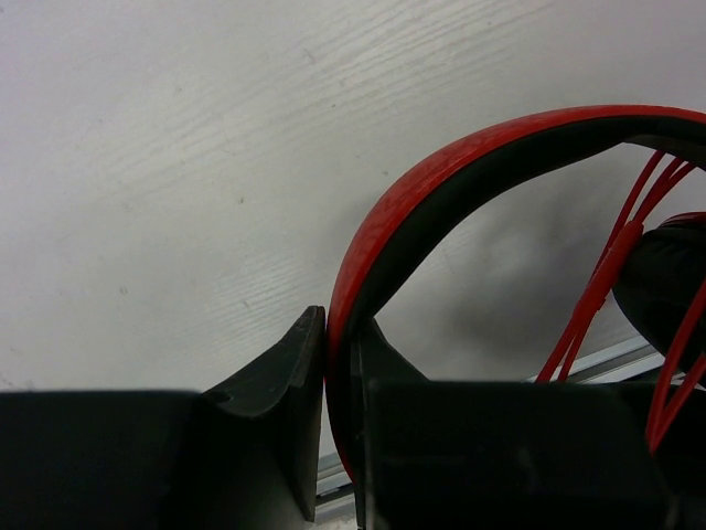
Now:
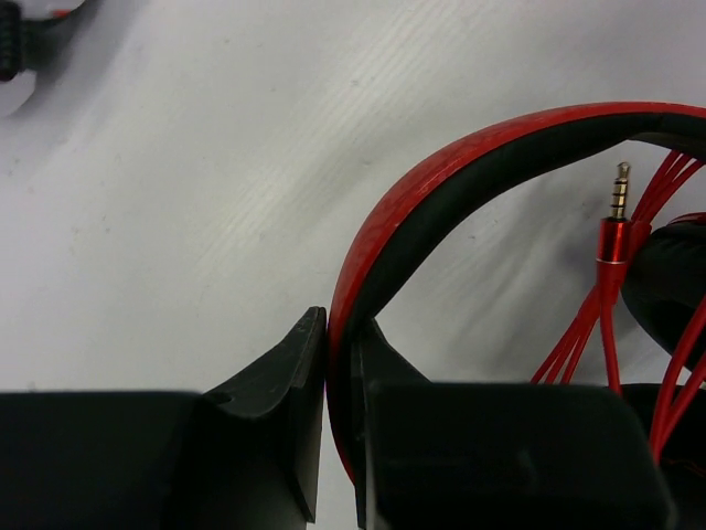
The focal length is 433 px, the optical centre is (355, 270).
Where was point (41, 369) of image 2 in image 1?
out of view
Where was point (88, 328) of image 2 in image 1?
out of view
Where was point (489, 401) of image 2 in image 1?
on the gripper
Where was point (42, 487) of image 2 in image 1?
on the gripper
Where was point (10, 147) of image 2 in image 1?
out of view
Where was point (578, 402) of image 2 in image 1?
on the gripper
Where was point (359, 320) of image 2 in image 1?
on the gripper
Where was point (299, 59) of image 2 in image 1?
out of view
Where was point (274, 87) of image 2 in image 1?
out of view
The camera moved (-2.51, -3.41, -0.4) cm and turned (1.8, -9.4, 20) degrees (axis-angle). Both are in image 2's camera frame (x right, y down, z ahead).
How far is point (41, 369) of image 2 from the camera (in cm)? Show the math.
Match in image 1: out of view, so can't triangulate
Depth by eye ≈ 26.2 cm
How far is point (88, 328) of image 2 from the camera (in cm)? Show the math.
Match in image 1: out of view, so can't triangulate
Depth by eye ≈ 25.2 cm
